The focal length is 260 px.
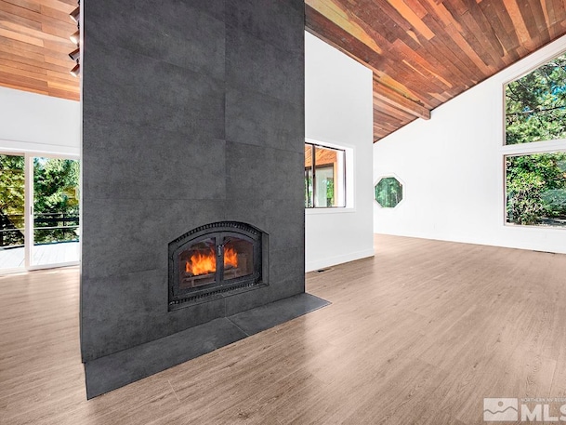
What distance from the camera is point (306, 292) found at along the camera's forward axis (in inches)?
123

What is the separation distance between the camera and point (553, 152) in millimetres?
5474

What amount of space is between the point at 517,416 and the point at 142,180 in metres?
2.72

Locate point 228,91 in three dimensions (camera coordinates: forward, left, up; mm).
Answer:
(2438, 522, 1152)

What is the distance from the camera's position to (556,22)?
487 cm

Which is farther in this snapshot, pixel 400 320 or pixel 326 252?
pixel 326 252

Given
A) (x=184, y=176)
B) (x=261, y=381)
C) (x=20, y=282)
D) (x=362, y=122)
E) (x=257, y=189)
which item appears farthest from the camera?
(x=362, y=122)

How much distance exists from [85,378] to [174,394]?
2.08 feet

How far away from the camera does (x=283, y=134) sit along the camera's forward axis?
290 cm

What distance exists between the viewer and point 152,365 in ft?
5.66

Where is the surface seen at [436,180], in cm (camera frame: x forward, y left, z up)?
(735, -440, 91)

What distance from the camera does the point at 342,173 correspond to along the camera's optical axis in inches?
189

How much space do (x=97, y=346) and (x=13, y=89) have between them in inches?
178

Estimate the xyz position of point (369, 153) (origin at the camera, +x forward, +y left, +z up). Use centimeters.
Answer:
(510, -172, 117)

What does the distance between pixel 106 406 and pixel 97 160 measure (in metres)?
1.52

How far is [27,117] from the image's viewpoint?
4059 millimetres

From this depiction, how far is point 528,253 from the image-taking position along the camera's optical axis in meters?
5.36

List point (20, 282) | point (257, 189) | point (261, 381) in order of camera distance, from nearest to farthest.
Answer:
point (261, 381)
point (257, 189)
point (20, 282)

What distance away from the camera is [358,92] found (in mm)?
4818

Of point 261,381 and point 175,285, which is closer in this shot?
point 261,381

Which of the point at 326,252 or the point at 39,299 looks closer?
the point at 39,299

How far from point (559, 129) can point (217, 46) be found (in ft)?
23.3

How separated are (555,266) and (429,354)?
4.29 metres
